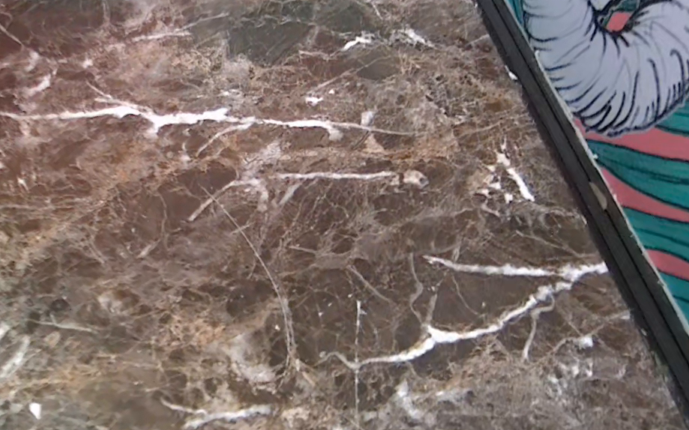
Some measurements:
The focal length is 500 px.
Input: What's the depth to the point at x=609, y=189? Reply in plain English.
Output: About 463 millimetres.
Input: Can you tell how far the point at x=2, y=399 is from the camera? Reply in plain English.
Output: Depth: 256 millimetres.
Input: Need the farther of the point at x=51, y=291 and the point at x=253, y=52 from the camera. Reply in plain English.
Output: My answer is the point at x=253, y=52.
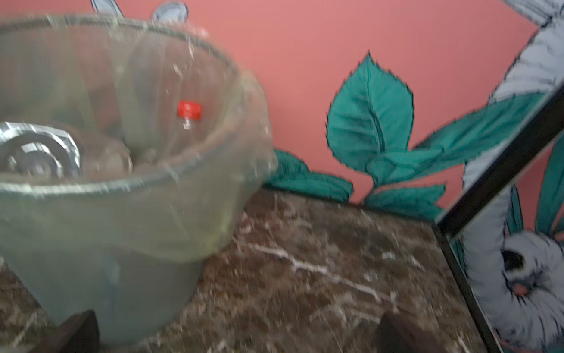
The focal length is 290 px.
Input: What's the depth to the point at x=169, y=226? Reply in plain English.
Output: About 191 millimetres.
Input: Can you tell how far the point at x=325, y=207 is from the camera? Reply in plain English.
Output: Depth: 598 millimetres.
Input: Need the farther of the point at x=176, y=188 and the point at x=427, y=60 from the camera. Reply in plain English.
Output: My answer is the point at x=427, y=60.
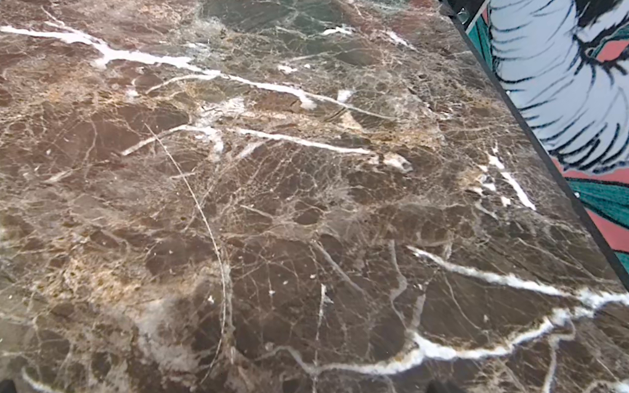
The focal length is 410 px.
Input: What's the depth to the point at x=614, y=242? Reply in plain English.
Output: About 355 millimetres.
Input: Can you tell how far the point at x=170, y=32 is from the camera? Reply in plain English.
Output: Depth: 271 millimetres.
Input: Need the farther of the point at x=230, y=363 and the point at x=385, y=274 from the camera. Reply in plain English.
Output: My answer is the point at x=385, y=274.
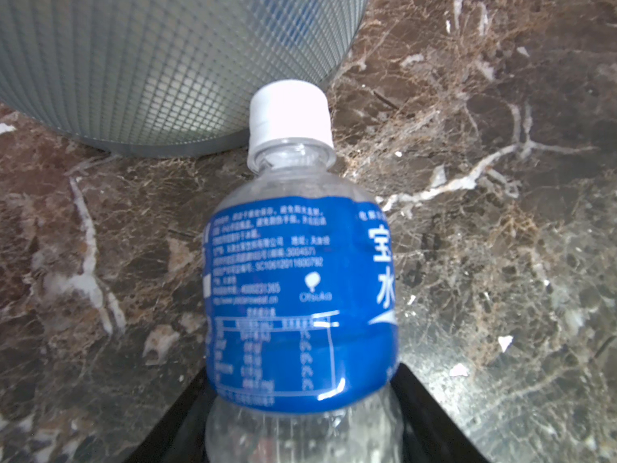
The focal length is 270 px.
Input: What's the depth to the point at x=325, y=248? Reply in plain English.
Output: About 67 millimetres.
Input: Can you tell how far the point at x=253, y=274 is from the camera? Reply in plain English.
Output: Depth: 66 millimetres.
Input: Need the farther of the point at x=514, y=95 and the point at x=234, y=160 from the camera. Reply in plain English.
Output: My answer is the point at x=514, y=95.
